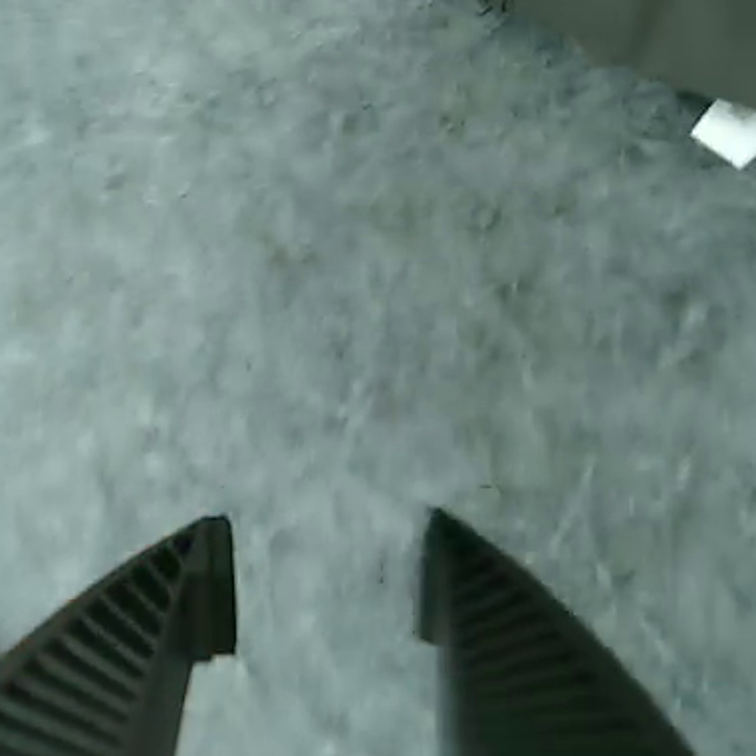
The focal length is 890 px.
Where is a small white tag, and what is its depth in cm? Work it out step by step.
Location: (739, 129)
Edges: (720, 157), (753, 110)
Apparent size = √((753 − 720)² + (157 − 110)²) = 57 px
Actual size ≈ 1.4 cm
Distance from the camera = focal length × actual size ÷ apparent size = 890 × 1.4 ÷ 57 = 21.9 cm
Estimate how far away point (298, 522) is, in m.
0.234
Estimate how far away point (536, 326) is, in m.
0.228
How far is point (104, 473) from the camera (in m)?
0.241
